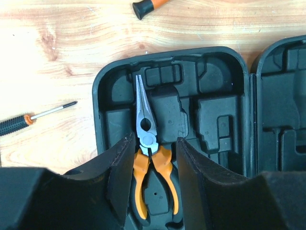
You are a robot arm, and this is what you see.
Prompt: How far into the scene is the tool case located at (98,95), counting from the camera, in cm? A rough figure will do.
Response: 16 centimetres

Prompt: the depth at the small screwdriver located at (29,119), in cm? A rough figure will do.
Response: 19 centimetres

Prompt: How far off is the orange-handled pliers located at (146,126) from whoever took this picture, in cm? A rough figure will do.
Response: 17 centimetres

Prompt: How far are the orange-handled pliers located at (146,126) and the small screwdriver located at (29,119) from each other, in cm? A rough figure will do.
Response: 12 centimetres

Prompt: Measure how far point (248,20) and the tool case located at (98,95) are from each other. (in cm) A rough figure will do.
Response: 17 centimetres

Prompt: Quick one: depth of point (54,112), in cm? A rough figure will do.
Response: 20 centimetres

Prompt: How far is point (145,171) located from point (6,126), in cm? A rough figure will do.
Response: 14 centimetres

